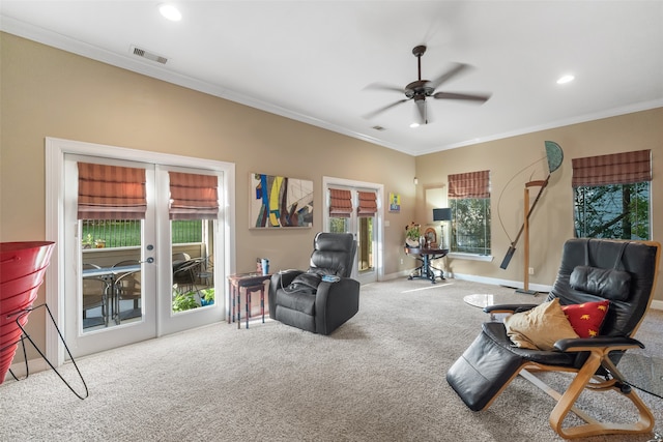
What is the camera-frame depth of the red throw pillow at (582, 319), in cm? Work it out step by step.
Edge pixels: (561, 308), (609, 308)
Real size across the line of sight ≈ 31.9 cm
Size in pixels = 609 - 561 = 48 px
Focal length ≈ 280 px
Distance from the camera = focal length × real size / size in pixels = 280 × 31.9 / 48 = 186.1 cm
